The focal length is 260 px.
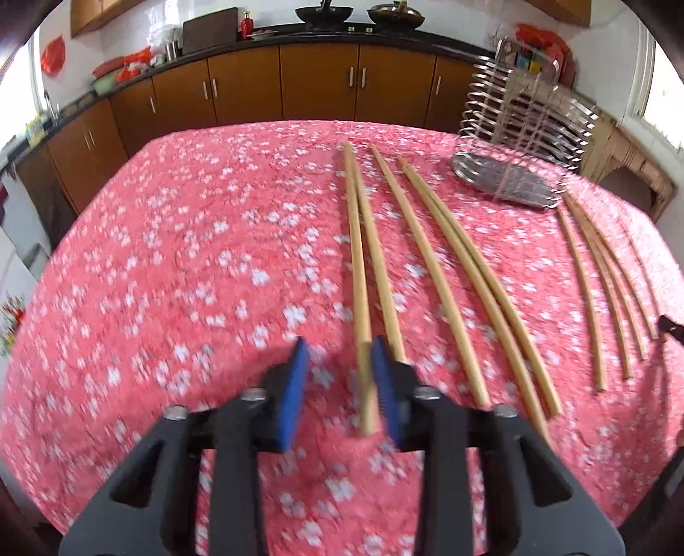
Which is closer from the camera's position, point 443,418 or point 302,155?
point 443,418

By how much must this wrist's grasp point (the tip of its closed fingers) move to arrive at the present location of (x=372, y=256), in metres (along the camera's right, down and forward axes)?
(0.020, -0.048, 0.032)

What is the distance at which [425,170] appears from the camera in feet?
0.796

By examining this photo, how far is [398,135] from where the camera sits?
11.56 inches

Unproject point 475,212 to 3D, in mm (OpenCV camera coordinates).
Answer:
(117, -57, 204)

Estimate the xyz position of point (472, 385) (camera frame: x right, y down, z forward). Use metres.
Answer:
(0.066, 0.054, 0.114)

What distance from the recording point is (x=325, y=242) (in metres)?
0.173

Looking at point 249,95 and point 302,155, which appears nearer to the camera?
point 302,155

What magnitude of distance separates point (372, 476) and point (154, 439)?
8.8 cm

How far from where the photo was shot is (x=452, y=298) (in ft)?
0.469

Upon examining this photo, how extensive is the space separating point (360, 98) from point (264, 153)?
3.724 ft

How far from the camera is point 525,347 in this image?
12.6 cm

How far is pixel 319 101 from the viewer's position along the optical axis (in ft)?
3.600

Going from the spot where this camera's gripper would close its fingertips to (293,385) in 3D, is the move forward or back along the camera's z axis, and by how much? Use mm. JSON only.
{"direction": "back", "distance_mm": 45}

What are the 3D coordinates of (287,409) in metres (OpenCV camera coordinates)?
(-0.017, 0.041, 0.074)

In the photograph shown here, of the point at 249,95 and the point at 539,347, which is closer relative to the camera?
the point at 539,347

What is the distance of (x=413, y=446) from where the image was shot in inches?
2.52

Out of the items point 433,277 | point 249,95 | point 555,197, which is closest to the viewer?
point 433,277

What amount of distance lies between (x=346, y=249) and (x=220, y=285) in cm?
8.2

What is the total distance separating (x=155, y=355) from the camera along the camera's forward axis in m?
0.117

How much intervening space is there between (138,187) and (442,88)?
136.3 cm

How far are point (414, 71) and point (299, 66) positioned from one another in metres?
0.550

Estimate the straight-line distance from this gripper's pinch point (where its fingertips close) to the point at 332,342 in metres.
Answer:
0.005

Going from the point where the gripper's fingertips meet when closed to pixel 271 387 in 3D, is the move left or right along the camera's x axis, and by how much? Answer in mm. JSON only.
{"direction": "left", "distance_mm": 23}

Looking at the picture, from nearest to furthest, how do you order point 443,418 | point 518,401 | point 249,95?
point 443,418 → point 518,401 → point 249,95

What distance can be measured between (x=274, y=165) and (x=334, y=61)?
1.132 metres

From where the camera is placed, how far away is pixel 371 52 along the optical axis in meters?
0.883
